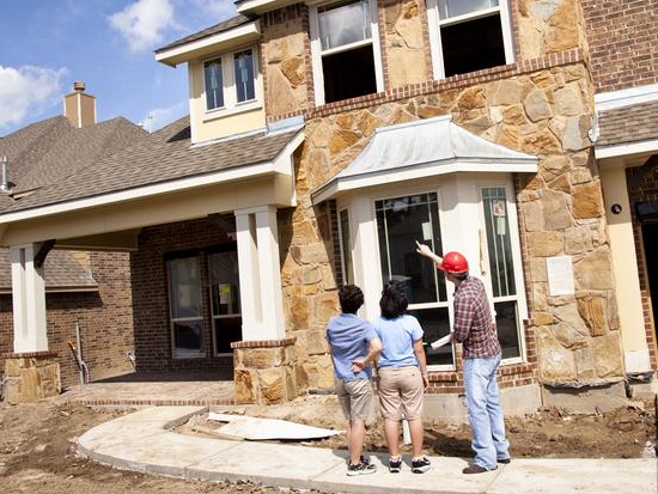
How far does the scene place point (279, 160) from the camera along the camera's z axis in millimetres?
9093

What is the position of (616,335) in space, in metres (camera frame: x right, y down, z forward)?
(3.45, 1.06, 8.02)

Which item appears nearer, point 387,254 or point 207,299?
point 387,254

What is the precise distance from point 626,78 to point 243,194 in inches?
220

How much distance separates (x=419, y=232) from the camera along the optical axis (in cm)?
835

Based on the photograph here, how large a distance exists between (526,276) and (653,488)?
12.8ft

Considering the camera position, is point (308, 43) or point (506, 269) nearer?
point (506, 269)

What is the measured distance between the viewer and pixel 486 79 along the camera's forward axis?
28.6 ft

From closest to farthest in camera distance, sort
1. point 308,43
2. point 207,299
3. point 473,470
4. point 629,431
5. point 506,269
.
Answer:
point 473,470 < point 629,431 < point 506,269 < point 308,43 < point 207,299

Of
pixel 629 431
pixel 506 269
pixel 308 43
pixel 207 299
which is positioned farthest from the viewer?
pixel 207 299

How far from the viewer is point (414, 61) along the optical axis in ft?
30.2

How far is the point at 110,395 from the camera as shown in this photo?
10690mm

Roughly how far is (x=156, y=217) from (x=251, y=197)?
69.8 inches

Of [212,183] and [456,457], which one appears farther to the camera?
[212,183]

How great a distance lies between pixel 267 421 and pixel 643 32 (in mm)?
7274

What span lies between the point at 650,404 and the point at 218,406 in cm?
547

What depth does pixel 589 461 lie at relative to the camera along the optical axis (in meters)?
5.59

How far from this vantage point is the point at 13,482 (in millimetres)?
6662

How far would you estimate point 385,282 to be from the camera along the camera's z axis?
8.52 metres

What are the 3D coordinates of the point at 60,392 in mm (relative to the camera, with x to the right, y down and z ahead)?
(-4808, 2612, 11681)

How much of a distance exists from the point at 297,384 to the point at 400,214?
2.87m

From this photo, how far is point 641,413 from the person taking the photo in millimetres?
7609

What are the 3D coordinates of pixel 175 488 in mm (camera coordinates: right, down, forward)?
(-1380, 2166, 5894)
